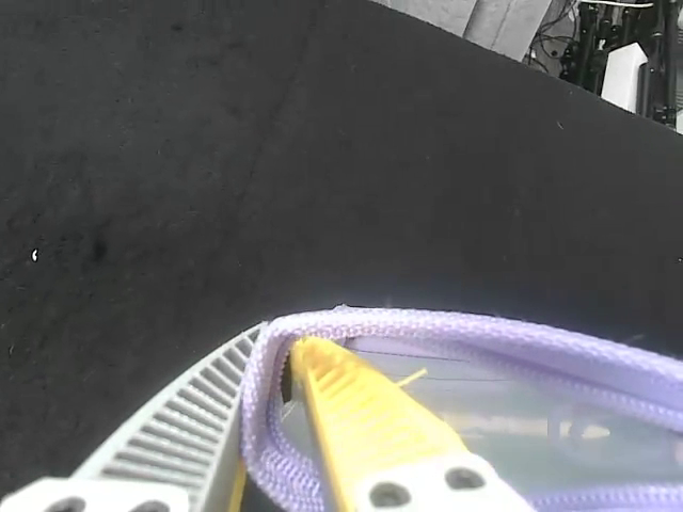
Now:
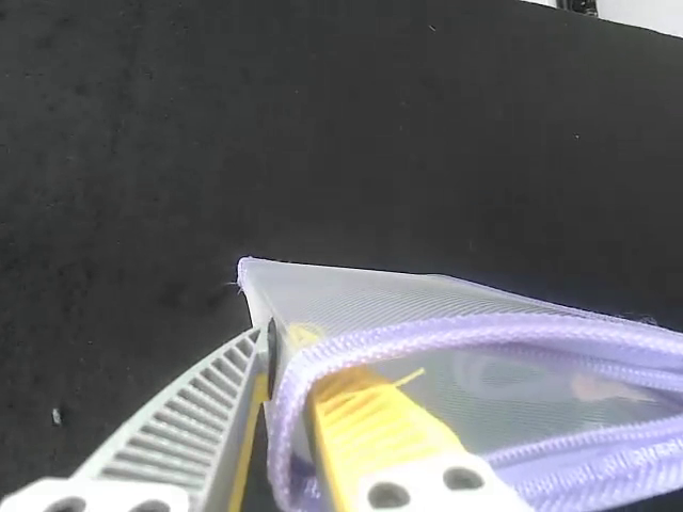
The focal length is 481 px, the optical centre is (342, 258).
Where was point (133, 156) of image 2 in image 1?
[268, 183]
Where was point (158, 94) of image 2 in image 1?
[303, 132]
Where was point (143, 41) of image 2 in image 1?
[300, 81]
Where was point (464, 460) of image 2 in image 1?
on the gripper
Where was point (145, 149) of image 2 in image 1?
[280, 180]
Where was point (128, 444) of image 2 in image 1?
on the gripper
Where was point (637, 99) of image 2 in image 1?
out of view
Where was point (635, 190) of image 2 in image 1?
out of view
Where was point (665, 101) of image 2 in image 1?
out of view
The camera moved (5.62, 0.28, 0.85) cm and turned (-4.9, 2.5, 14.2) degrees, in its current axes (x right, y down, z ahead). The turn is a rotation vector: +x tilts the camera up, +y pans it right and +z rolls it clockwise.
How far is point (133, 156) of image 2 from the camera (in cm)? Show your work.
In image 1: (268, 183)
Lens distortion: small
Without the rotation = (268, 183) rotated by (4.9, -2.5, -14.2) degrees = (223, 164)
Disparity in x = 223 − 133 = 90 px
Pixels from centre = 223 − 342 = -119 px
Depth = (focal length × move right − pixels from centre × move ahead) ÷ disparity = (481 × 5.62 − (-119) × 0.85) ÷ 90 = (2703.22 − (-101.15)) ÷ 90 = 2804.37 ÷ 90 = 31.2 cm
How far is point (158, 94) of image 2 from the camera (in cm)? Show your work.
In image 1: (303, 132)
Lens distortion: small
Without the rotation = (303, 132) rotated by (4.9, -2.5, -14.2) degrees = (245, 103)
Disparity in x = 245 − 158 = 87 px
Pixels from centre = 245 − 342 = -97 px
Depth = (focal length × move right − pixels from centre × move ahead) ÷ disparity = (481 × 5.62 − (-97) × 0.85) ÷ 87 = (2703.22 − (-82.45)) ÷ 87 = 2785.67 ÷ 87 = 32.0 cm
